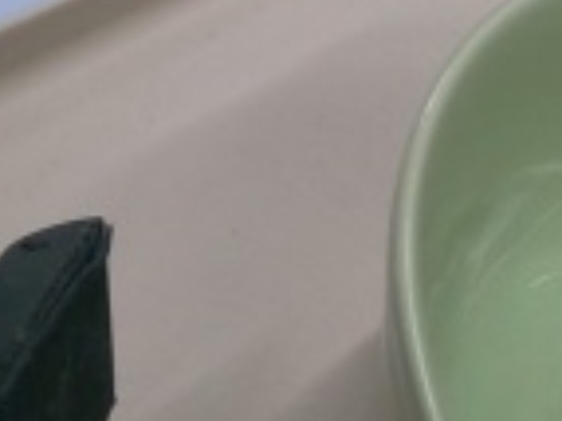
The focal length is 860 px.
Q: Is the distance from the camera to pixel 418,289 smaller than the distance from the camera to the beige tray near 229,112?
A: Yep
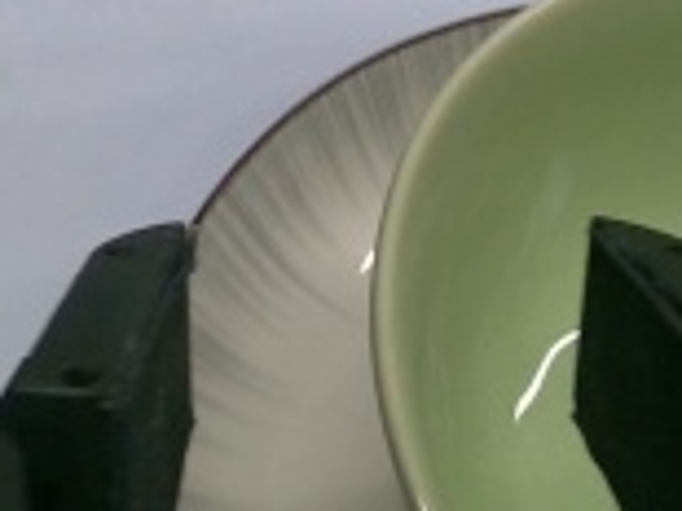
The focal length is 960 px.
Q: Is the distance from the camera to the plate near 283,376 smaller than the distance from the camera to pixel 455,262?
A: Nope
